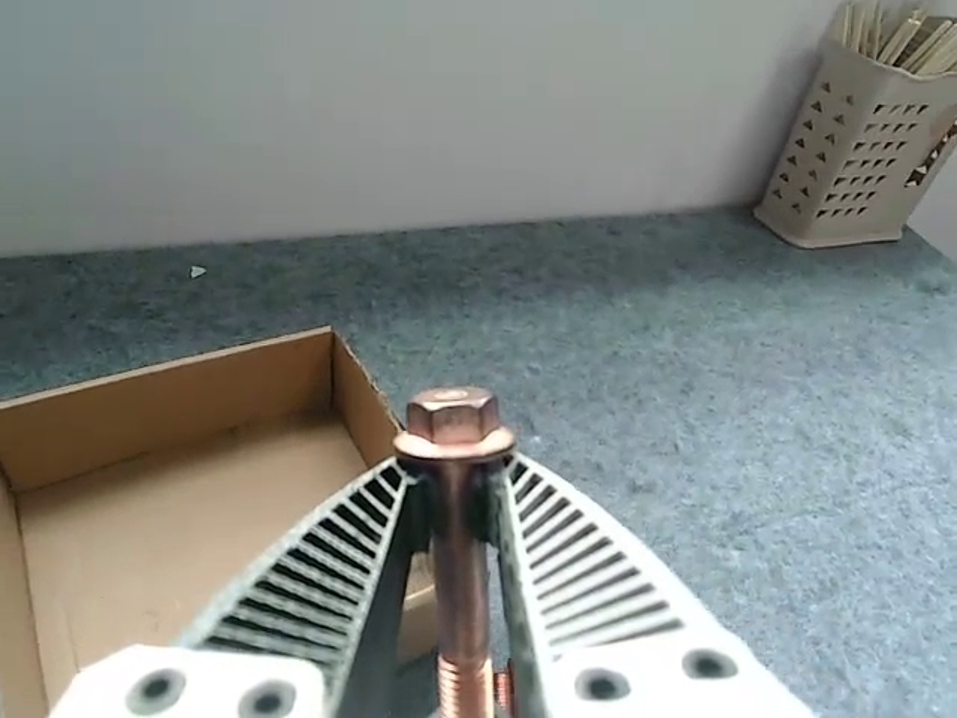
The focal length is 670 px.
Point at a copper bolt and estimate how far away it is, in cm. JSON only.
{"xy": [453, 434], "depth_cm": 12.0}
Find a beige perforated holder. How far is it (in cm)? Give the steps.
Position in the image: (875, 129)
Endpoints: (825, 246), (902, 70)
Span in the image = √((902 - 825)² + (246 - 70)²) = 192 px
True span ≈ 15.6 cm
Distance from the camera = focal length · true span / span in the image = 670 · 15.6 / 192 = 54.4 cm
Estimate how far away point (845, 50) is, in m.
0.529
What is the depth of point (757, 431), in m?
0.407
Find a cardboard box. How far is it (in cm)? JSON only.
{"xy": [180, 383], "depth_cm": 30.7}
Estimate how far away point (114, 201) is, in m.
0.416
